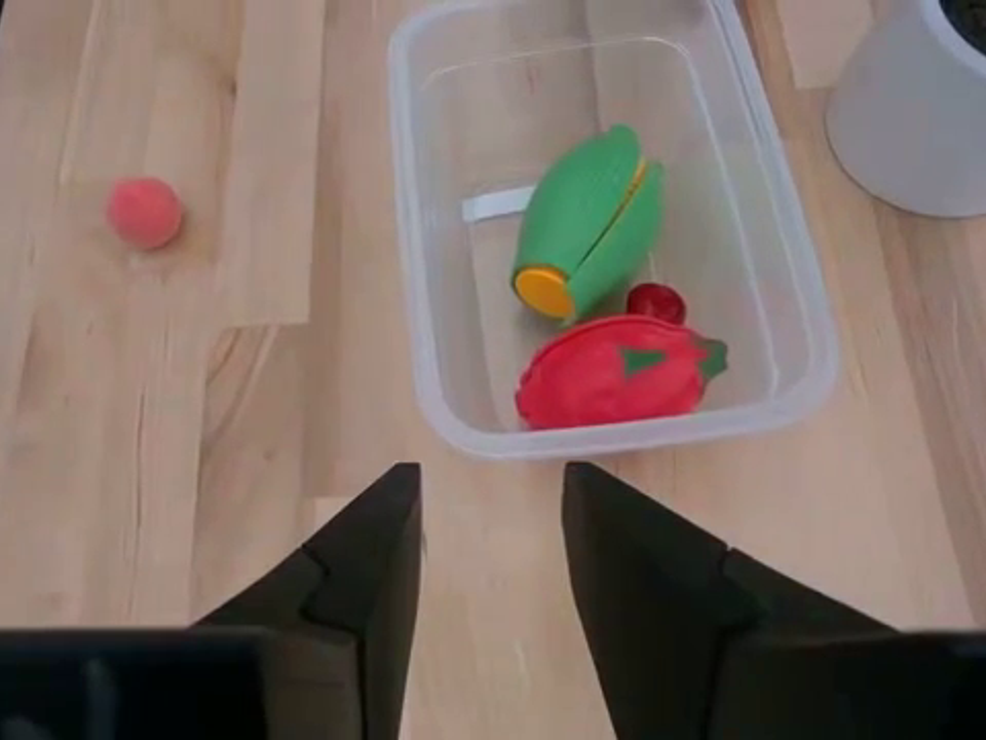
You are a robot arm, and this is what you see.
length of the green oval toy located at (592, 223) - 8.0cm
the green oval toy located at (592, 223) width, estimated - 5.2cm
measured depth of the red cherry located at (656, 301) - 26.0cm
nearer of the green oval toy located at (592, 223) and the red toy located at (144, 212) - The green oval toy
